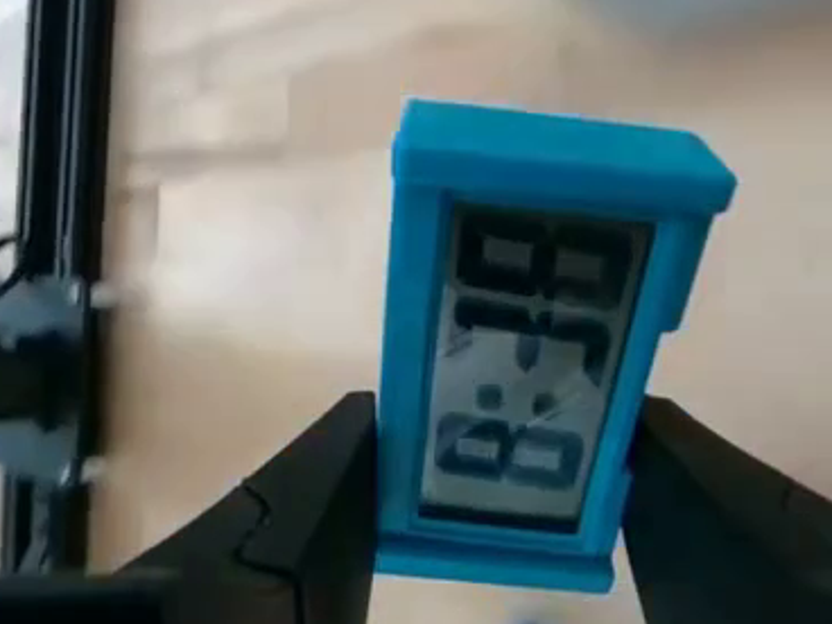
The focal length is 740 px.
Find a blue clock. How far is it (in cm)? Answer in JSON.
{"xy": [555, 209], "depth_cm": 7.6}
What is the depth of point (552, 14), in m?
0.288
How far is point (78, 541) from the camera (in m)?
0.455
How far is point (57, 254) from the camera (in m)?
0.464
